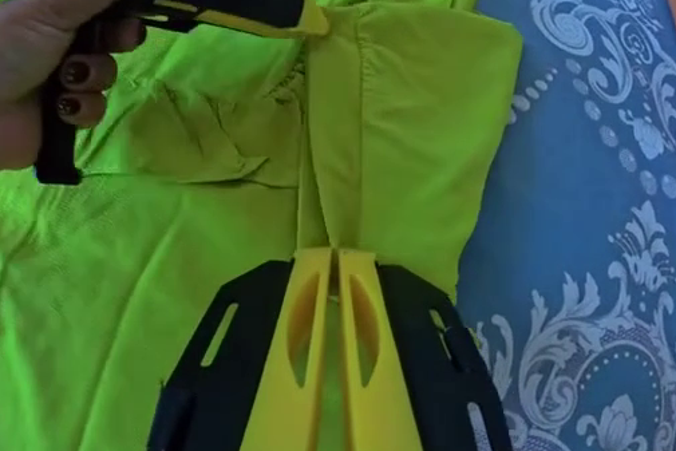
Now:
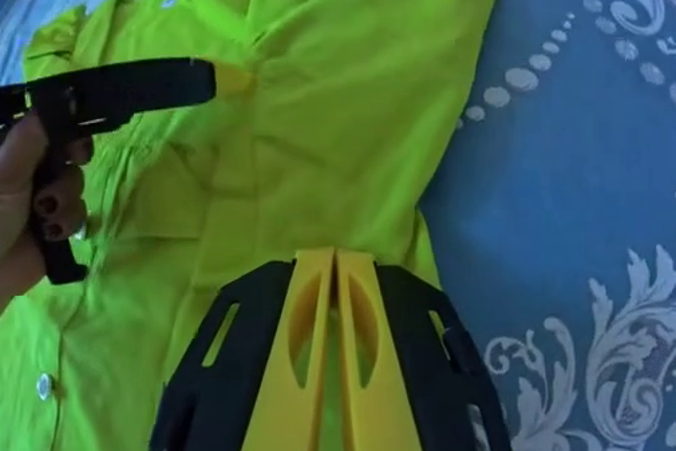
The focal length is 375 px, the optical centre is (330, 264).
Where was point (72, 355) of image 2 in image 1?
[16, 287]
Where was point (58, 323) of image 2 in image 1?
[1, 250]
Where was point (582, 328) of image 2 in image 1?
[522, 327]
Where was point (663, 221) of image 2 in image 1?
[595, 255]
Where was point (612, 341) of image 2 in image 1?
[543, 342]
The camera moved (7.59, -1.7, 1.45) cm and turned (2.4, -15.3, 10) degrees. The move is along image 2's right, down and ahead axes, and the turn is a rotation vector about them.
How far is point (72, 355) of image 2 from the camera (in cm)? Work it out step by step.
In image 1: (16, 287)
Lens distortion: too large to triangulate
Estimated depth ≈ 39.0 cm
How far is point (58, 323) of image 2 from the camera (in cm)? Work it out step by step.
In image 1: (1, 250)
Lens distortion: too large to triangulate
Estimated depth ≈ 41.0 cm
